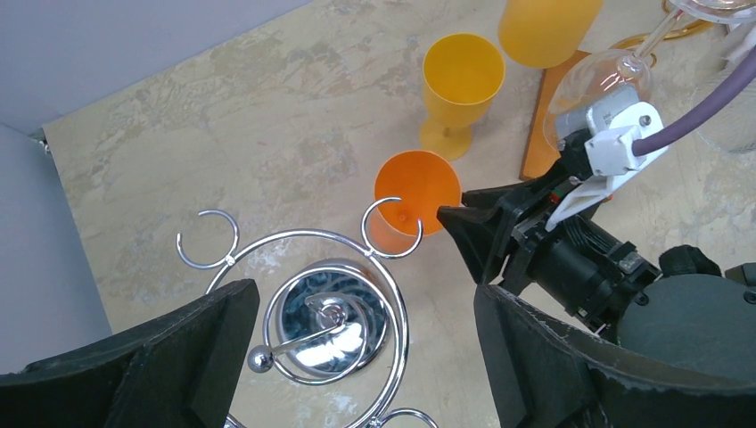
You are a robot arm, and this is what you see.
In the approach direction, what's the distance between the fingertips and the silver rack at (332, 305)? Around 15.4cm.
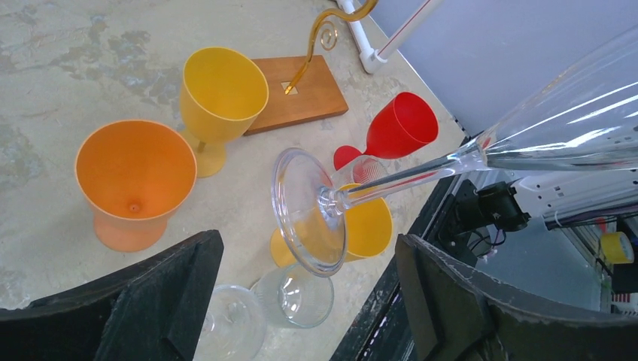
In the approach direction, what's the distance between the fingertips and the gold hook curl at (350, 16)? Around 34.0cm.
